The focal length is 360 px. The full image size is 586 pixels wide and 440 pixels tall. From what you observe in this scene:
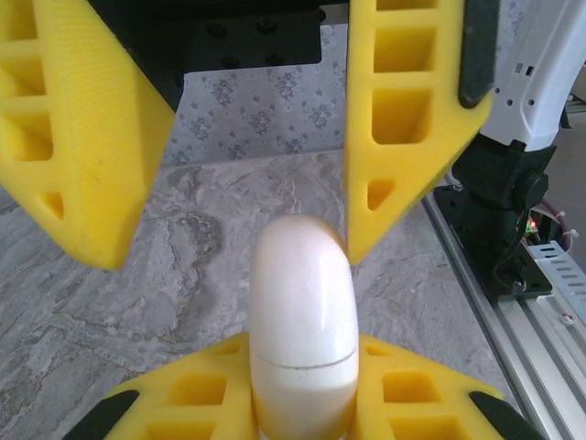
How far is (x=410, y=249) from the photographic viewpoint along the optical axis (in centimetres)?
45.5

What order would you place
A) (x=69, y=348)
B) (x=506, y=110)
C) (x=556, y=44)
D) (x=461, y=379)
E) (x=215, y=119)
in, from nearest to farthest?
(x=461, y=379)
(x=556, y=44)
(x=506, y=110)
(x=69, y=348)
(x=215, y=119)

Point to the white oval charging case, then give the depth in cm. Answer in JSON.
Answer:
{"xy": [302, 320], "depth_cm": 5.8}

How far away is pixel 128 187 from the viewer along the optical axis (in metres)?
0.082

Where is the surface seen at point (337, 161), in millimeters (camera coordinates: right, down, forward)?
(79, -100, 617)

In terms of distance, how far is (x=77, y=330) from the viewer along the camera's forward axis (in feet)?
1.334

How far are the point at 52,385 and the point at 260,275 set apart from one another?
1.347 ft

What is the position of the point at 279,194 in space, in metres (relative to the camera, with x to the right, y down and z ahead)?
(-0.018, -0.040, 0.562)

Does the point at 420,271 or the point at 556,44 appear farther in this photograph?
the point at 420,271

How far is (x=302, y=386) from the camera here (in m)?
0.055

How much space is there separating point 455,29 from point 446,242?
0.436m

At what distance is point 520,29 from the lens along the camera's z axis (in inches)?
11.51

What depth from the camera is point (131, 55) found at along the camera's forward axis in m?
0.085

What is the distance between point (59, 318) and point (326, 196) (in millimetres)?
384

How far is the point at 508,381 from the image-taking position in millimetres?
330

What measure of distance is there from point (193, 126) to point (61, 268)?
0.326 metres

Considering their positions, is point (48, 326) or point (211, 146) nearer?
point (48, 326)

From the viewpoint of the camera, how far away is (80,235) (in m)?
0.068
